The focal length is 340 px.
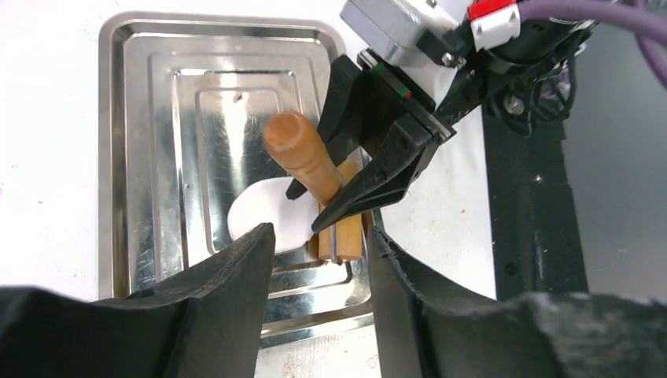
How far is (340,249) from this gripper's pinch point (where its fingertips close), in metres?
0.154

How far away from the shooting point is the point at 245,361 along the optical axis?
0.106m

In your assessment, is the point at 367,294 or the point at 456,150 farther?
the point at 456,150

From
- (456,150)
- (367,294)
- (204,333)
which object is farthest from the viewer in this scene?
(456,150)

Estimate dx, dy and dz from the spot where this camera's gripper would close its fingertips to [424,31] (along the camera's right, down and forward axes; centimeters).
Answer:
(4.6, -8.9, 0.0)

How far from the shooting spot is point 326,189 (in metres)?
0.240

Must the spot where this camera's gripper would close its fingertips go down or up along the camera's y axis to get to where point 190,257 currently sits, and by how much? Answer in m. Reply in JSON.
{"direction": "down", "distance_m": 0.042}

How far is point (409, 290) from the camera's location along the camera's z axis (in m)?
0.079

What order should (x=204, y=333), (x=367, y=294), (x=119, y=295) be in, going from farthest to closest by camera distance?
(x=367, y=294) > (x=119, y=295) > (x=204, y=333)

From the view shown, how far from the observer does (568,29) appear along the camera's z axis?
0.182 meters

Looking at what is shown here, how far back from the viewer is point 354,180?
0.792ft

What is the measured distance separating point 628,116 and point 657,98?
9.4 cm

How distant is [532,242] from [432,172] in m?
0.151

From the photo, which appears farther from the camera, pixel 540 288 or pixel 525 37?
pixel 540 288

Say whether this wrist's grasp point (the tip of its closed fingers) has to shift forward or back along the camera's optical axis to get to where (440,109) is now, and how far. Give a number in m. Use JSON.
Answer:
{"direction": "forward", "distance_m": 0.059}

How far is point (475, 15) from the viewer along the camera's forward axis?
0.461 ft

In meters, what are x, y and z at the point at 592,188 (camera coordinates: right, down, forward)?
(0.361, -0.007, 0.465)

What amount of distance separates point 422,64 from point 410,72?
19 millimetres

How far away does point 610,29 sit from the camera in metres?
0.587

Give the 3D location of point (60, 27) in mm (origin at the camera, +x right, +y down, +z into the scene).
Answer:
(-274, -167, 339)

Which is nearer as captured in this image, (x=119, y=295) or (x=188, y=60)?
(x=119, y=295)

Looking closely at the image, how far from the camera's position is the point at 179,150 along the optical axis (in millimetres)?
335

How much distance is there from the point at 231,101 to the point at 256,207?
0.120m

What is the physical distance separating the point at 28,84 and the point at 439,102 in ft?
1.212

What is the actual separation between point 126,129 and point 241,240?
0.907ft

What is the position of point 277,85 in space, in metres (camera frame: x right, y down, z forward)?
(-0.061, -0.122, 0.385)

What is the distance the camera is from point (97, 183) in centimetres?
30.6
